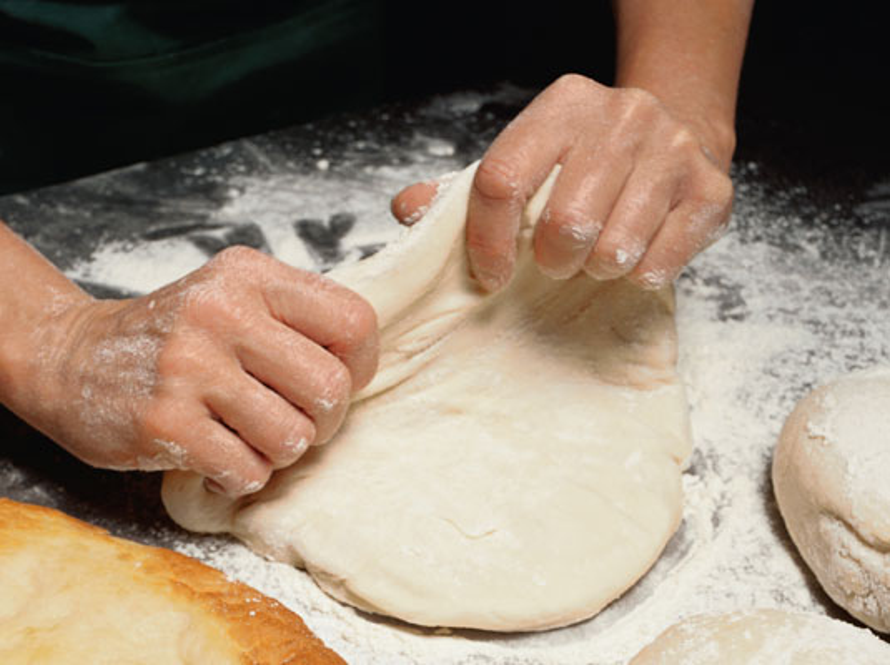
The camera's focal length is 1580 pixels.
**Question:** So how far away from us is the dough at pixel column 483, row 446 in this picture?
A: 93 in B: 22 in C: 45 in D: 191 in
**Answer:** B

